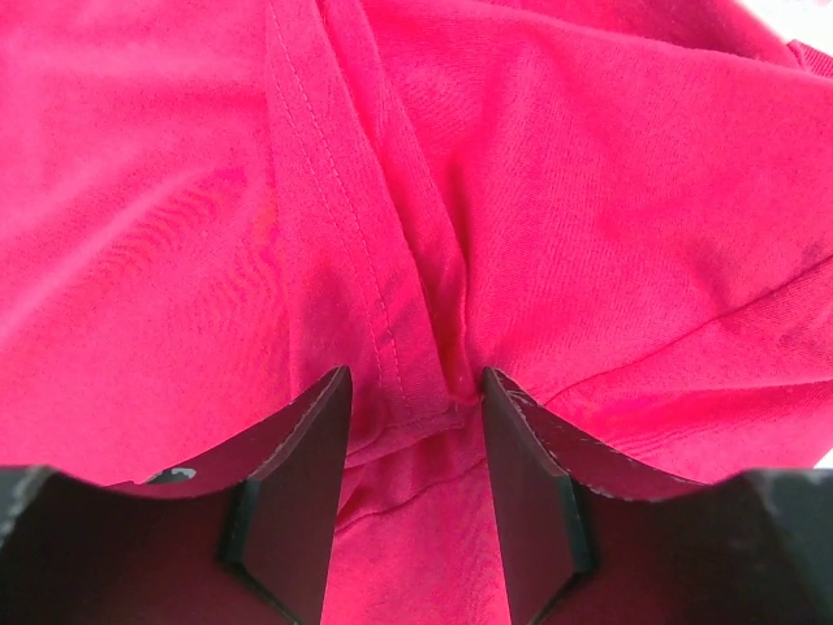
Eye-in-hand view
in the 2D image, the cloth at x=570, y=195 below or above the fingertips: Above.
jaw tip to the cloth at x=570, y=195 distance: 3 inches.
